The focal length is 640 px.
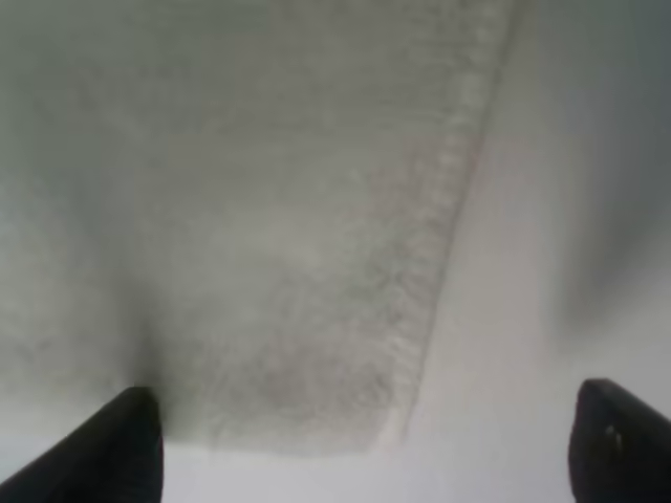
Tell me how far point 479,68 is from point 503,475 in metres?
0.093

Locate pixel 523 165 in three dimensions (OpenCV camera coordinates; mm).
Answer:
(34, -15, 117)

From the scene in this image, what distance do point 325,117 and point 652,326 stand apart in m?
0.079

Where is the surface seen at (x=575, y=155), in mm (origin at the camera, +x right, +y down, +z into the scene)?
(43, -17, 116)

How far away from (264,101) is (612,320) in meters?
0.082

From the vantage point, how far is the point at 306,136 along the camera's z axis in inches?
4.51

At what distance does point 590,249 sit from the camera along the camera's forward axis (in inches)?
4.87

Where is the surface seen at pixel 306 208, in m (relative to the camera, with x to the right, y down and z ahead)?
(-0.005, -0.008, 0.120)

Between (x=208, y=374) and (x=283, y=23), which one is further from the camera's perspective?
(x=208, y=374)

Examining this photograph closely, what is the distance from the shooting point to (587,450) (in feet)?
0.333

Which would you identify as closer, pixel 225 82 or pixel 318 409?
pixel 225 82

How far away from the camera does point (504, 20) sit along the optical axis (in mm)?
106

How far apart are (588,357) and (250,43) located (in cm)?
9.3

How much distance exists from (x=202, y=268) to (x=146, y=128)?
0.029 m

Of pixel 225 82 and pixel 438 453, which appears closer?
pixel 225 82

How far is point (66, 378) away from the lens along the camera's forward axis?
14.0 cm

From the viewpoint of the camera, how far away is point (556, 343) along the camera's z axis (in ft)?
0.436

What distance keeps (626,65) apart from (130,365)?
0.112m

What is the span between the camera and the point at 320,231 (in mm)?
122

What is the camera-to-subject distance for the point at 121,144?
0.379 ft

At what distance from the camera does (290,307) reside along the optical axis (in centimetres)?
13.0
